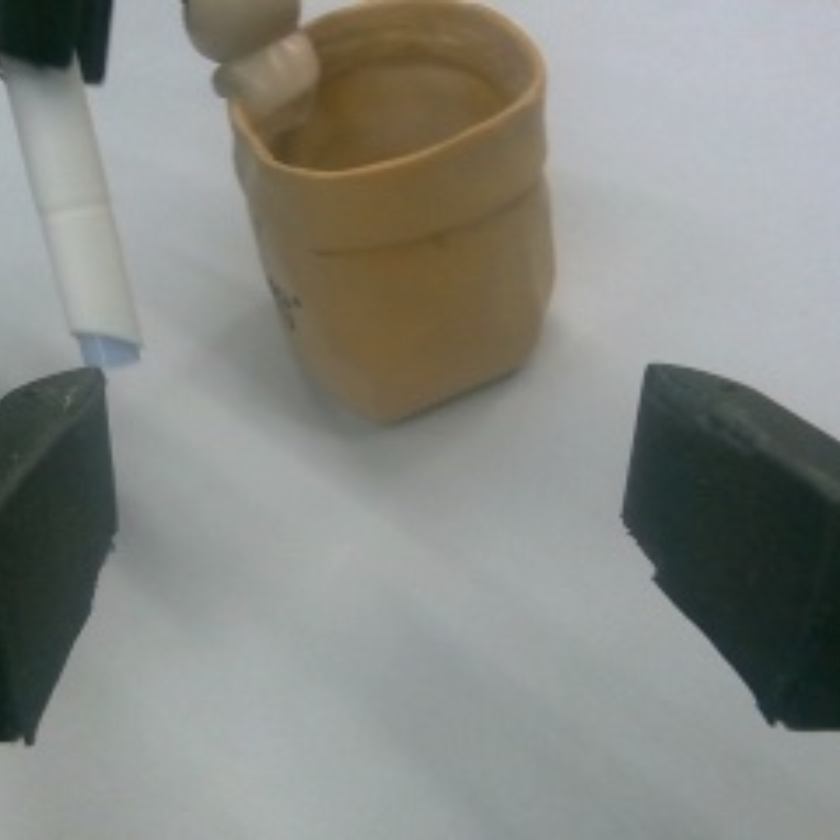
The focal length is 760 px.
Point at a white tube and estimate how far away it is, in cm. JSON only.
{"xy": [47, 96], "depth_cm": 12.4}
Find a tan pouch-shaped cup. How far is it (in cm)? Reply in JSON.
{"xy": [397, 201], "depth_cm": 14.6}
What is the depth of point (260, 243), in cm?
18.2
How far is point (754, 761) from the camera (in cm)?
13.3
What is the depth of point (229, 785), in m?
0.150
